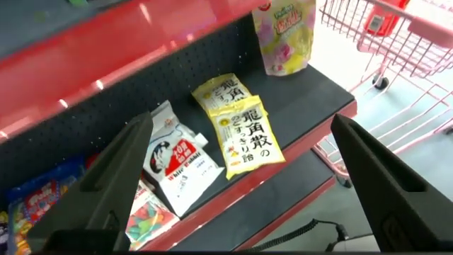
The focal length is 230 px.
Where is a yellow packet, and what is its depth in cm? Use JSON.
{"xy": [248, 142], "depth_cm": 53.8}
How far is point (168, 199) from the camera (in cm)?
50.2
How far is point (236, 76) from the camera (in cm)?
68.2
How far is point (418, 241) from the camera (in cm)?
7.1
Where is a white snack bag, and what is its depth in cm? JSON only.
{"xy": [180, 166], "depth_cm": 51.9}
